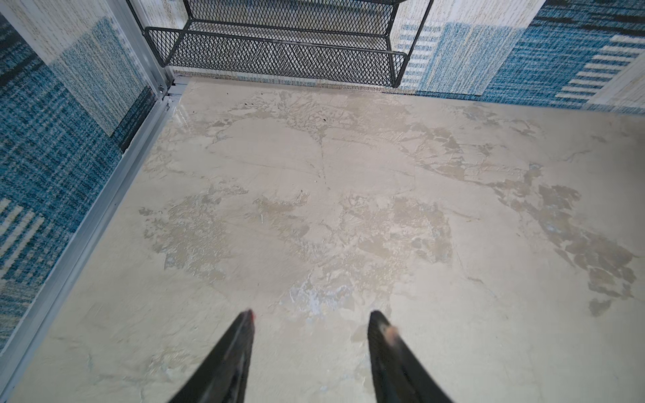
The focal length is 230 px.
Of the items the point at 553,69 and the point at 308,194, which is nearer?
the point at 308,194

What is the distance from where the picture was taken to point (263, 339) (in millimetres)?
223

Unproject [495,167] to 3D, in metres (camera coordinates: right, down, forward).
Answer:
(0.284, -0.039, 0.346)

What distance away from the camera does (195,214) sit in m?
0.29

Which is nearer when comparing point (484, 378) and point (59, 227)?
point (484, 378)

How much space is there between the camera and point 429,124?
389 mm

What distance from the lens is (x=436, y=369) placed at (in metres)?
0.22

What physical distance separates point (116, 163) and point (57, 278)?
0.18 m

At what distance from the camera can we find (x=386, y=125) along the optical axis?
38.5 cm

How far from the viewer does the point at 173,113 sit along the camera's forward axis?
1.242ft

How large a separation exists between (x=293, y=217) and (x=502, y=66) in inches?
18.11

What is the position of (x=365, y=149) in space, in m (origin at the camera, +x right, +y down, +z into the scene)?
(0.087, -0.067, 0.355)

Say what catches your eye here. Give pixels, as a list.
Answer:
- black mesh shelf (279, 52)

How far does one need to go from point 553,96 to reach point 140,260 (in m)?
0.74

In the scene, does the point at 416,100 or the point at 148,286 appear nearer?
the point at 148,286

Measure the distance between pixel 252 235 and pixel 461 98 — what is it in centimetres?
47.9

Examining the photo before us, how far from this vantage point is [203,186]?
30.9 cm

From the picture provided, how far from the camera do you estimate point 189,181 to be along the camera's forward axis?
312mm
